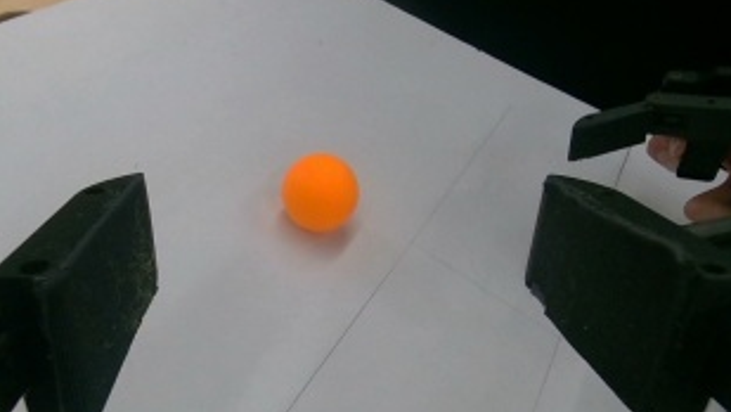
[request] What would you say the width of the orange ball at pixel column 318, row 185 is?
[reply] Something like 0.04 m.
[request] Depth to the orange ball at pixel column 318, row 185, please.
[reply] Its depth is about 0.25 m.
